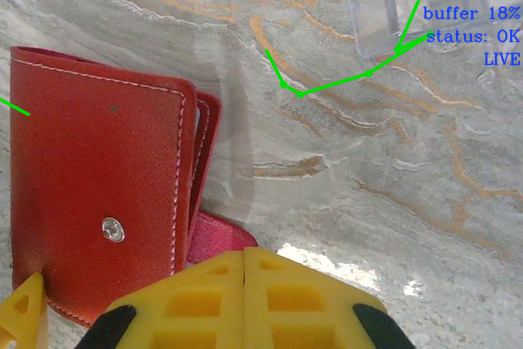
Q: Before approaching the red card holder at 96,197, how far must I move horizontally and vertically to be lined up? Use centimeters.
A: 4.6 cm left; 0.7 cm up.
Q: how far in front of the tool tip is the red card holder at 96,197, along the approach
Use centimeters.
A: 2.2 cm.
